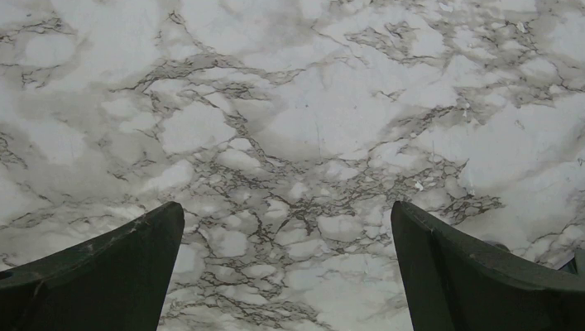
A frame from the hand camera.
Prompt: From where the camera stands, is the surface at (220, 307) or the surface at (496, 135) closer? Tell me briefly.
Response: The surface at (220, 307).

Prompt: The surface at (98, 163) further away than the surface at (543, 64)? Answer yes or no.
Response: No.

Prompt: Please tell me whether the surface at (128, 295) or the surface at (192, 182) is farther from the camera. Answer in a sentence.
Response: My answer is the surface at (192, 182).

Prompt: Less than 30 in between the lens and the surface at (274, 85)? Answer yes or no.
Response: Yes.

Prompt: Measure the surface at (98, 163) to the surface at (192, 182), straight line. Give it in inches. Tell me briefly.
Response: About 3 in.

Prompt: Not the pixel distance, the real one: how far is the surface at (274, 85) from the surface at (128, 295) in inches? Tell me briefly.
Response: About 9 in, straight-line.

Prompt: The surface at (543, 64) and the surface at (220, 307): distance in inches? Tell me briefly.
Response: Around 15 in.

